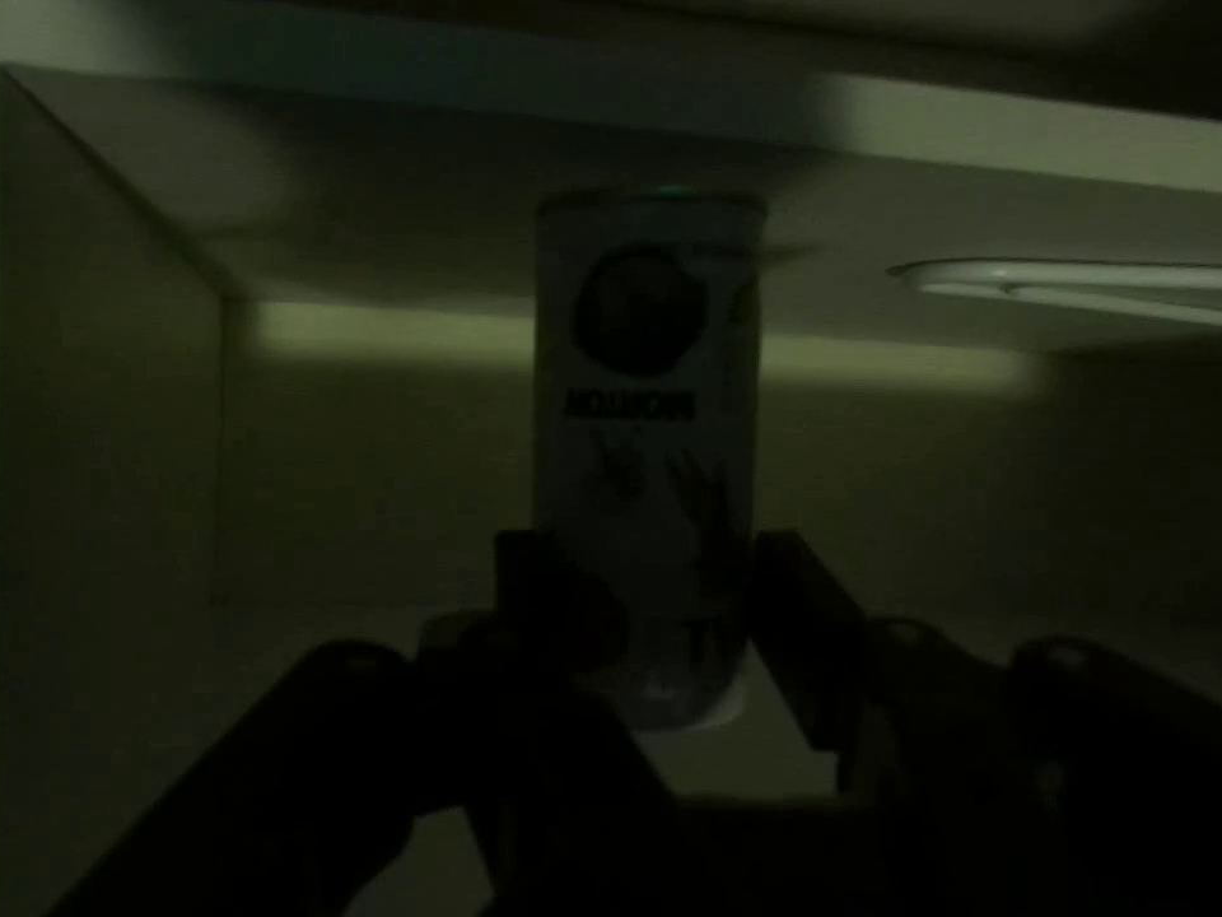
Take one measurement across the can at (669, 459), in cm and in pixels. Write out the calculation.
True size ≈ 3.8 cm
Edges: (533, 456), (752, 461)
Size in the image = sqrt((752 - 533)^2 + (461 - 456)^2) = 219 px
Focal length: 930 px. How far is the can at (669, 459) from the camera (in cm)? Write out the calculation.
Distance = focal length * true size / size in the image = 930 * 3.8 / 219 = 16.1 cm
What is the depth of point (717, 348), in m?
0.155
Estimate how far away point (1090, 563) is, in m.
0.615
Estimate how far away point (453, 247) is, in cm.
28.8
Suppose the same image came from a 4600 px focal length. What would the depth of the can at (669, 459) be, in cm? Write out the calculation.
Distance = focal length * true size / size in the image = 4600 * 3.8 / 219 = 79.8 cm
